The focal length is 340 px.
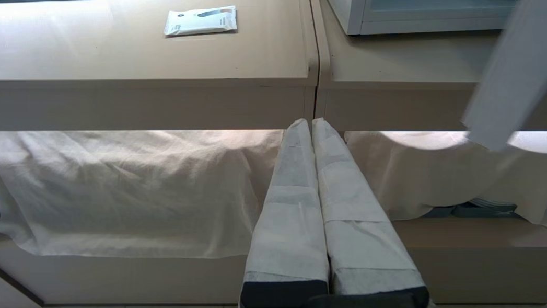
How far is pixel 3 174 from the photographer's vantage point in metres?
0.817

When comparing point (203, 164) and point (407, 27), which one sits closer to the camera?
point (407, 27)

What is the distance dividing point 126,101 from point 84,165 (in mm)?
393

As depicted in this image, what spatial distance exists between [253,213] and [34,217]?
1.830 feet

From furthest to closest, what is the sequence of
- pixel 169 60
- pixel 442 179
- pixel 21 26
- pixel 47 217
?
pixel 47 217
pixel 442 179
pixel 21 26
pixel 169 60

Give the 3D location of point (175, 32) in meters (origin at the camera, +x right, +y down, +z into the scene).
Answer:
(-0.165, -0.205, 0.570)

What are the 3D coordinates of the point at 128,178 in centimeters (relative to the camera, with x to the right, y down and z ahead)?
(-34.2, 5.7, 80.6)

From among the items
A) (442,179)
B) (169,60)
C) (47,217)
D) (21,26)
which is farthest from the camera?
(47,217)

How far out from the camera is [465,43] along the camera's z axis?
0.542 meters

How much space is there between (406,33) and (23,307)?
1.337m

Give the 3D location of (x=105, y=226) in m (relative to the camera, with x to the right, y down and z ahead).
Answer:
(-0.425, 0.183, 0.863)

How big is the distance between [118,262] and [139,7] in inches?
24.61

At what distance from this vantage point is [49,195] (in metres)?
0.844

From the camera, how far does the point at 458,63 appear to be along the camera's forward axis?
1.651 ft

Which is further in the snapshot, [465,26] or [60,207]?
[60,207]

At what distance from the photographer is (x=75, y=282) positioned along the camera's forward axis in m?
0.990

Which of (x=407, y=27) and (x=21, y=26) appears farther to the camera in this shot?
(x=21, y=26)

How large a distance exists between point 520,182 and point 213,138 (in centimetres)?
72.1

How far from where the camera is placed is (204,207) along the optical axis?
2.697 feet

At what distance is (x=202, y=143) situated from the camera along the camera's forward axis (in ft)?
2.635

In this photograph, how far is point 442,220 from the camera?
879 mm

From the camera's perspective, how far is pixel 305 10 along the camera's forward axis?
58.4 cm

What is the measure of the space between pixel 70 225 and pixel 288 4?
75.0cm
